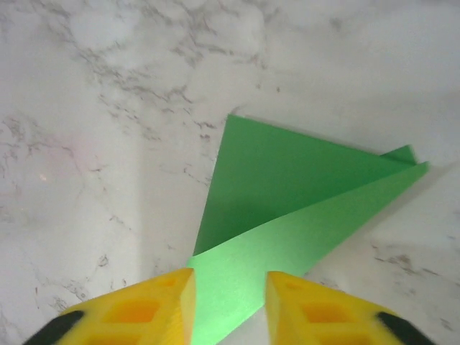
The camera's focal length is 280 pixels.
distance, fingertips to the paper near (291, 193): 6 cm
